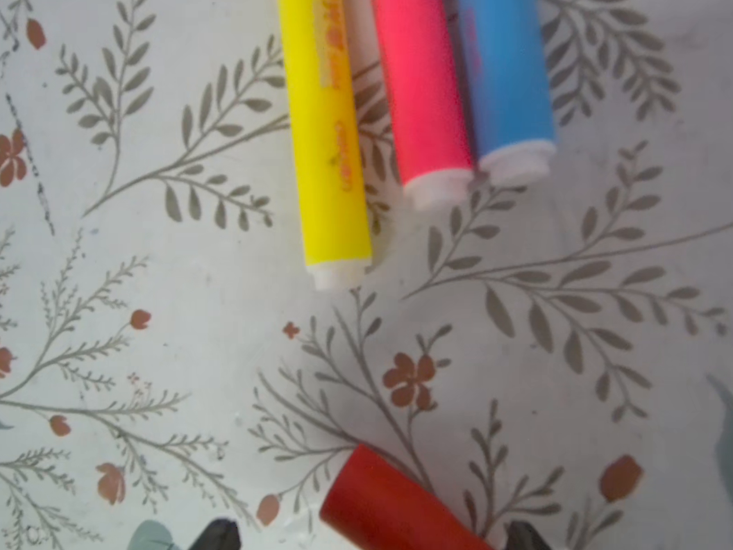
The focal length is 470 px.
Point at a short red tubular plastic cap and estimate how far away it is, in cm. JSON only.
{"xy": [412, 532], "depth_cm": 9.9}
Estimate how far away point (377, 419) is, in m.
0.11
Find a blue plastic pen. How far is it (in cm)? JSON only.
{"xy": [502, 21], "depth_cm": 8.9}
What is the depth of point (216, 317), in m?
0.13
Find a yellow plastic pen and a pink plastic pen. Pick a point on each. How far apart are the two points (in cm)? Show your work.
Yellow plastic pen: at (330, 93), depth ≈ 10.1 cm
Pink plastic pen: at (412, 37), depth ≈ 9.4 cm
Offset in the image plane ≈ 1.9 cm
Depth offset = 10.1 − 9.4 = 0.7 cm
Distance = √(offset in the image plane² + depth offset²) = √(1.9² + 0.7²) = 2.0 cm
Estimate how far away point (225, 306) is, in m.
0.12
